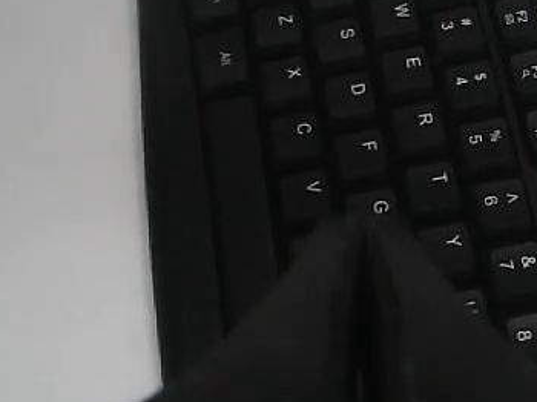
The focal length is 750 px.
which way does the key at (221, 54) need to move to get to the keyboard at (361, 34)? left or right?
right

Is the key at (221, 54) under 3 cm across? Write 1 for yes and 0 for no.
1

